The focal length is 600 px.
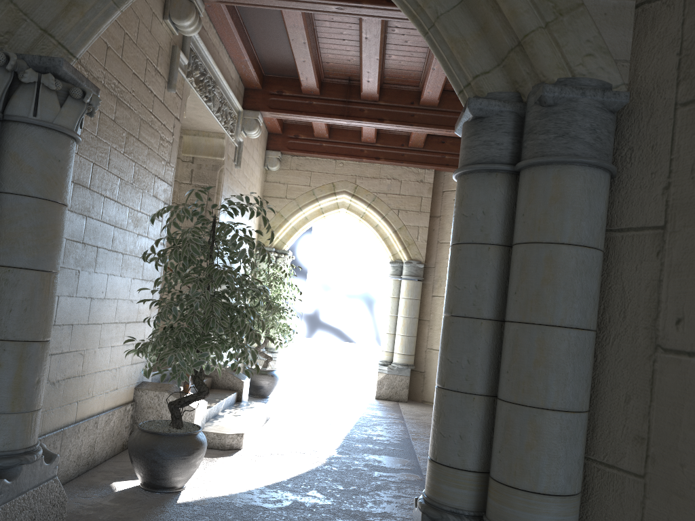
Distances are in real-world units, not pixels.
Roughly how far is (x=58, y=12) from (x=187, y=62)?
229 cm

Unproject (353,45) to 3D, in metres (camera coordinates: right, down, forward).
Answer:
(0.06, -2.11, 5.22)

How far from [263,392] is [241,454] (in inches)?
97.7

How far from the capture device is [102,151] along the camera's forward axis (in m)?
3.11

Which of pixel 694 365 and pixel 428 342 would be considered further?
pixel 428 342

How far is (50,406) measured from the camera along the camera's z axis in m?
2.87

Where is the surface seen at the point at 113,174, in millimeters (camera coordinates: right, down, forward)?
(-1275, -619, 3270)

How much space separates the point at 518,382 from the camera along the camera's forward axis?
171 cm

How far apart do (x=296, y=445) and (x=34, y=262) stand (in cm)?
292

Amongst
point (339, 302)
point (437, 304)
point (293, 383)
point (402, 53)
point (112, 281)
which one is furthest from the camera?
point (339, 302)

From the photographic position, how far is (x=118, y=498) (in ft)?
9.68

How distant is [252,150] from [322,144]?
1.09 m

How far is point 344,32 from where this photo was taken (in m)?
4.99

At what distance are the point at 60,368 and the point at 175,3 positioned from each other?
233 cm

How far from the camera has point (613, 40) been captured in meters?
1.74

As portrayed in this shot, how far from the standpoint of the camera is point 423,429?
5718 millimetres

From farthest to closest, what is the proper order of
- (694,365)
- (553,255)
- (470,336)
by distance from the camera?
(470,336)
(553,255)
(694,365)

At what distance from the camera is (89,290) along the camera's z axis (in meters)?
3.14

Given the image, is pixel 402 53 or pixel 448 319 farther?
pixel 402 53

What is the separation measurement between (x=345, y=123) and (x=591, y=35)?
14.9ft

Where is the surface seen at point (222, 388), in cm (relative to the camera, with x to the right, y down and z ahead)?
(-114, 91, 550)

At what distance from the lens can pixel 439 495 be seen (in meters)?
1.86

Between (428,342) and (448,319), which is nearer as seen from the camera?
(448,319)
